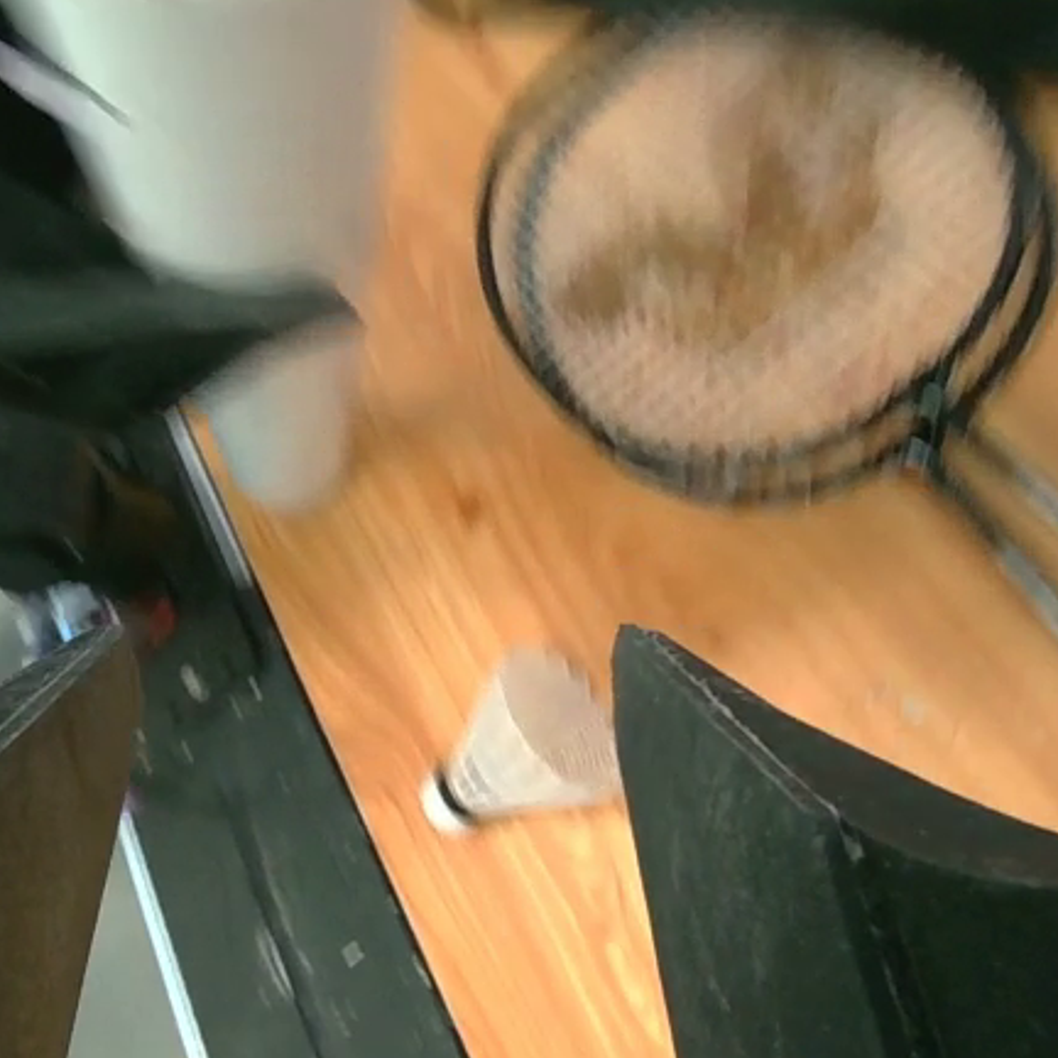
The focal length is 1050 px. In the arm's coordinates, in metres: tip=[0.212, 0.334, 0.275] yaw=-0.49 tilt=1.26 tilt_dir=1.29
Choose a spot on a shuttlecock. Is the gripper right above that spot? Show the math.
Shuttlecock: at (532, 762)
Where the gripper would land: (790, 787)
Offset right in the picture ≈ -0.079 m
Offset up in the picture ≈ 0.010 m
Picture right, in the arm's axes = (cos(yaw), sin(yaw)) = (cos(-0.49), sin(-0.49)) = (0.882, -0.471)
Picture up, in the arm's axes = (-sin(yaw), cos(yaw)) = (0.471, 0.882)
Move = offset right × picture right + offset up × picture up = -0.079 × (0.882, -0.471) + 0.010 × (0.471, 0.882) = (-0.065, 0.046) m
New position = tip + move = (0.212, 0.334) + (-0.065, 0.046) = (0.147, 0.380) m
Length of the move = √((-0.065)² + 0.046²) = 0.080 m
Lined up (within 0.02 m)? 0.080 ≥ 0.02, so no
